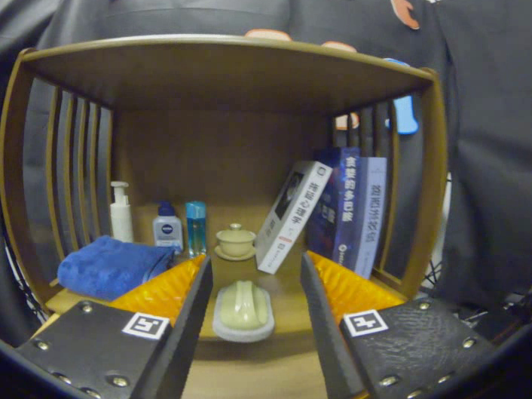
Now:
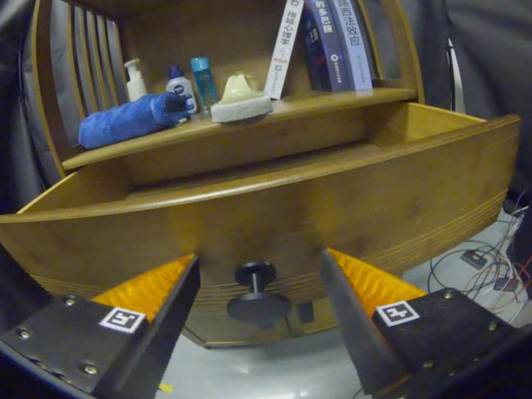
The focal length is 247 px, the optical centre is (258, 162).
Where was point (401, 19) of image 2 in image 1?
[431, 239]
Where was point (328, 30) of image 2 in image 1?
[347, 218]
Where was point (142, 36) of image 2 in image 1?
[137, 140]
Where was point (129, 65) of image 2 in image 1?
[117, 186]
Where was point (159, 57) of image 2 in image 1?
[151, 171]
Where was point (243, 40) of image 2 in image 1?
[247, 179]
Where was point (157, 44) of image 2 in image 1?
[152, 155]
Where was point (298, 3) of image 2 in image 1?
[325, 172]
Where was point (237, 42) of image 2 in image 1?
[240, 181]
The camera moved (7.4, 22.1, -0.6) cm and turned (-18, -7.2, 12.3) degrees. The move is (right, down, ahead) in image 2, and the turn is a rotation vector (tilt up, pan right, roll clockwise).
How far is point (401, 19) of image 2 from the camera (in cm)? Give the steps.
Match in image 1: (431, 239)
Lens distortion: too large to triangulate
Depth ~ 25.2 cm
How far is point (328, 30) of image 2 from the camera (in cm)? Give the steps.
Match in image 1: (347, 218)
Lens distortion: too large to triangulate
Depth ~ 37.5 cm
